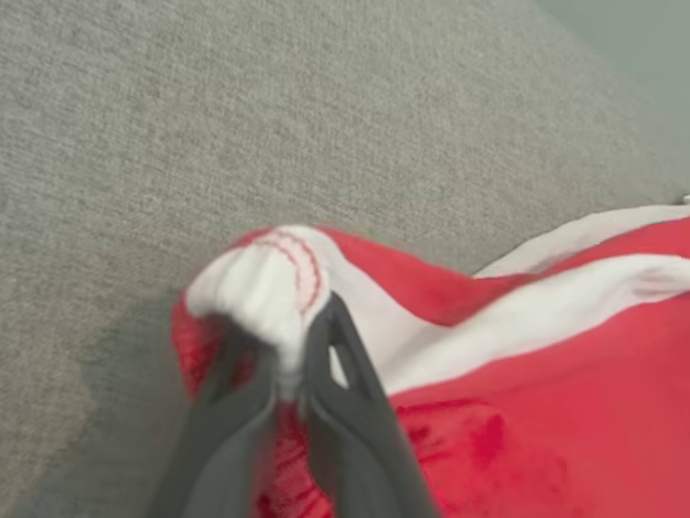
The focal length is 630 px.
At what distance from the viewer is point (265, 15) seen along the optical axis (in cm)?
18.0

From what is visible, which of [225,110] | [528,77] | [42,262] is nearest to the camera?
[42,262]

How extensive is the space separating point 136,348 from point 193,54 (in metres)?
0.079

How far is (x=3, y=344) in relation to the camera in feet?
0.367

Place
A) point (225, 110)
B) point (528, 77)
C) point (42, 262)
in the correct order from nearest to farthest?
point (42, 262), point (225, 110), point (528, 77)

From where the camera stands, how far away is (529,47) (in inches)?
10.81

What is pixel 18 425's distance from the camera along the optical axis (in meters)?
0.110

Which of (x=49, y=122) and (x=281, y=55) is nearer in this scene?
(x=49, y=122)

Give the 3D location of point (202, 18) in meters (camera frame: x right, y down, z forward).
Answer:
(-0.038, -0.065, 0.165)

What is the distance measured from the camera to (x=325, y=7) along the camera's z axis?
0.655 ft

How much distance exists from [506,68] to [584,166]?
0.172 ft

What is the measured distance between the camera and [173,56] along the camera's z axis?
15.5cm

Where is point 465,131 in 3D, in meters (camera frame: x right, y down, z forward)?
(0.042, -0.045, 0.224)

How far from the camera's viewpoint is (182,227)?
142mm

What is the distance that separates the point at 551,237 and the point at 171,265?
0.141m

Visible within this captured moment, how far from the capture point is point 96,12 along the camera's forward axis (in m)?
0.145

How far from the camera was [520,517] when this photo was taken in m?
0.166

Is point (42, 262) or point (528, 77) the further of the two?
point (528, 77)

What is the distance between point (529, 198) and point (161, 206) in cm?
14.3

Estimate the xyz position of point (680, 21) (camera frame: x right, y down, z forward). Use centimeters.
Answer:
(34.4, -24.5, 67.5)

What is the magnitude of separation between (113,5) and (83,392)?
9.4 cm

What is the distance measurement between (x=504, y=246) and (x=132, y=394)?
135mm
